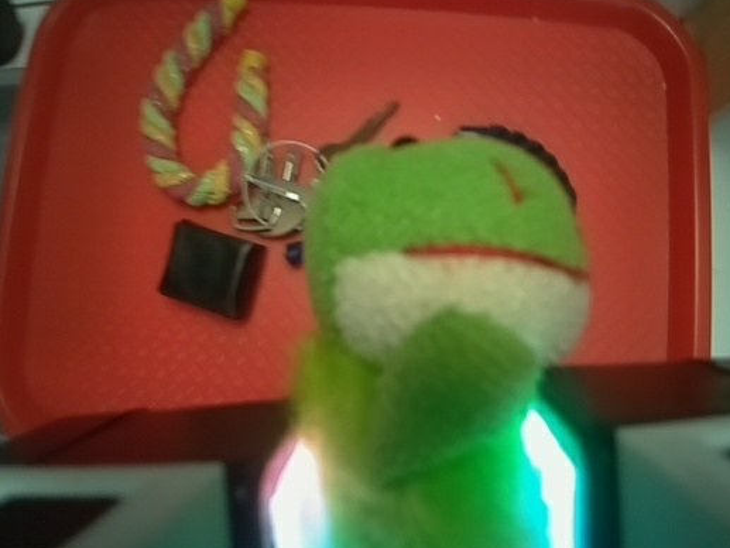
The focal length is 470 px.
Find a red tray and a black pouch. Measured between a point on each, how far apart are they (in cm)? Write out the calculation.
Red tray: at (592, 71), depth ~ 28.0 cm
Black pouch: at (212, 273), depth ~ 24.4 cm
Offset across the image ~ 24.8 cm
Depth offset = 28.0 - 24.4 = 3.6 cm
Straight-line distance = sqrt(offset across the image**2 + depth offset**2) = sqrt(24.8**2 + 3.6**2) = 25.1 cm
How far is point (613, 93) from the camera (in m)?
0.279
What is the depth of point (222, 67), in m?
0.272
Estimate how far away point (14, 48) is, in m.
0.271
